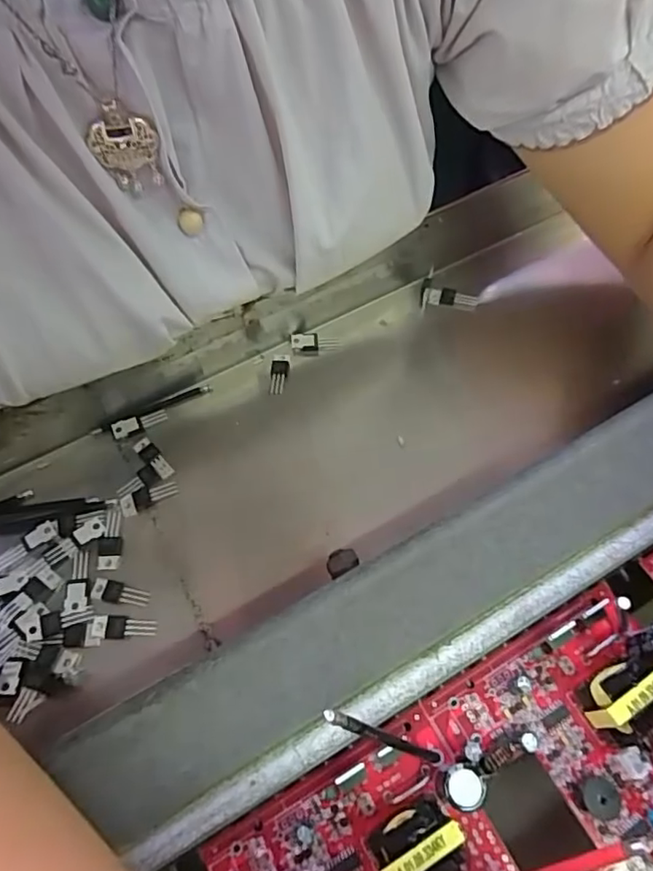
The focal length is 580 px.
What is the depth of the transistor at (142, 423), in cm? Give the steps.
Endpoints: (111, 433), (167, 414)
Actual size ≈ 3.2 cm
Size in the image = sqrt((167 - 111)^2 + (433 - 414)^2) = 59 px
Distance from the camera = focal length * actual size / size in the image = 580 * 3.2 / 59 = 31.5 cm
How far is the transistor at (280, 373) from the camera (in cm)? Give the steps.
Endpoints: (280, 357), (278, 394)
Actual size ≈ 2.1 cm
Size in the image = sqrt((280 - 278)^2 + (394 - 357)^2) = 37 px
Distance from the camera = focal length * actual size / size in the image = 580 * 2.1 / 37 = 32.9 cm
